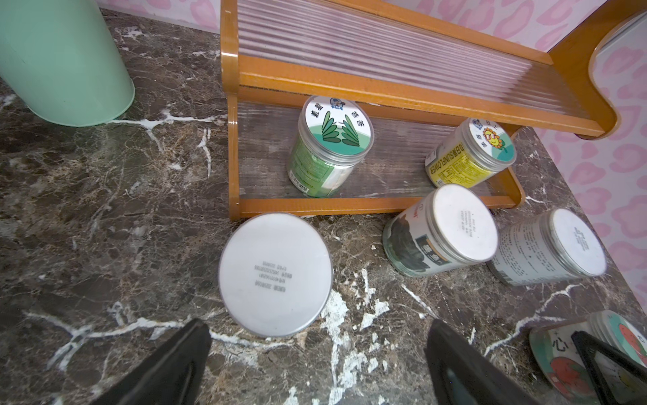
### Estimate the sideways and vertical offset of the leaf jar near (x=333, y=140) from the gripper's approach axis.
right 1.7 cm, up 3.7 cm

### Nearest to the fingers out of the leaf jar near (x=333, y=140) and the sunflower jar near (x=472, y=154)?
the leaf jar

